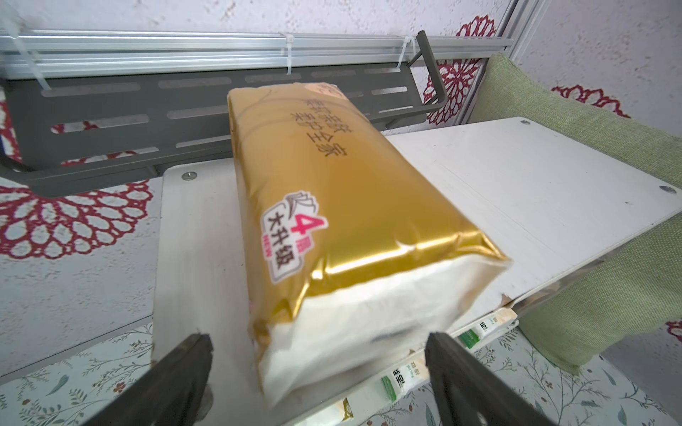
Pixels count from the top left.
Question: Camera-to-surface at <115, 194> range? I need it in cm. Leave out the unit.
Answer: 33.4

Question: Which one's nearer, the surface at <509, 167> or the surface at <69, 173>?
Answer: surface at <69, 173>

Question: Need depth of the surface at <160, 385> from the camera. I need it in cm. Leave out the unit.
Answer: 6.7

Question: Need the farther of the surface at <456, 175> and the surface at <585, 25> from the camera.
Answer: surface at <585, 25>

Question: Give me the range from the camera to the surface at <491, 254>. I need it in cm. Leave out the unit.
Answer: 8.1

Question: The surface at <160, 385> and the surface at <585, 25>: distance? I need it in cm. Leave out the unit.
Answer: 74.5

